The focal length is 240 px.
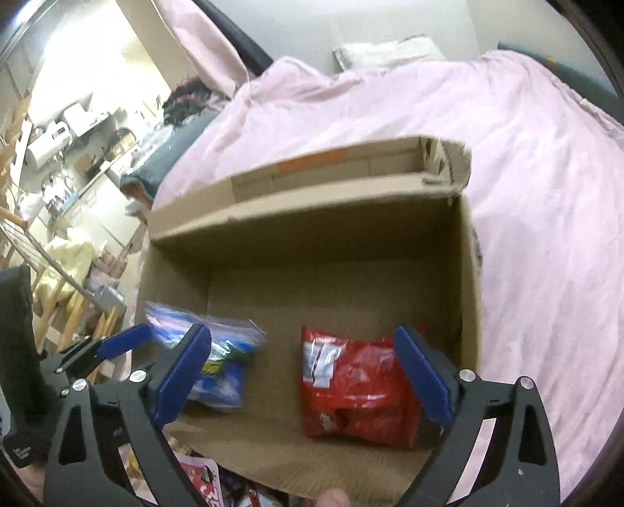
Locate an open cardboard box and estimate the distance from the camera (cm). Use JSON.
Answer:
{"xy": [464, 273], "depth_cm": 11.2}

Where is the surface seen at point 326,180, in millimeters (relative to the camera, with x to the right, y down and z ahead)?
(31, -105, 306)

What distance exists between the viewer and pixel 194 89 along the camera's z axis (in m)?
0.731

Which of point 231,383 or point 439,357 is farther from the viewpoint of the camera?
point 231,383

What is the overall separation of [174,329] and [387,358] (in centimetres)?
18.1

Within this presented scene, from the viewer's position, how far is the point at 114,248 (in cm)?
189.3

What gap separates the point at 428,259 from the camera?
195 mm

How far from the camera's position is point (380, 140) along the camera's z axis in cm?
26.3

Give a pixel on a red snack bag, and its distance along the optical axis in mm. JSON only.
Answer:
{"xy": [359, 390], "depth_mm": 154}

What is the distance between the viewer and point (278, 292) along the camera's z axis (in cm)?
25.1

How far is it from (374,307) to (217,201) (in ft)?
0.843

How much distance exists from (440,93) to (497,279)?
0.597m

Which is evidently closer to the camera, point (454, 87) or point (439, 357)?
point (439, 357)

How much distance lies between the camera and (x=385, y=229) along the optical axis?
159 mm

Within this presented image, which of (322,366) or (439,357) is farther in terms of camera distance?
(322,366)

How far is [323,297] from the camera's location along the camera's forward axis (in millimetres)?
230

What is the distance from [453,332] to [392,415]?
0.255 ft

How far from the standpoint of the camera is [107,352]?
0.462 ft

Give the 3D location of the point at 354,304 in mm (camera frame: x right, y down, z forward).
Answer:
(47, 41, 215)
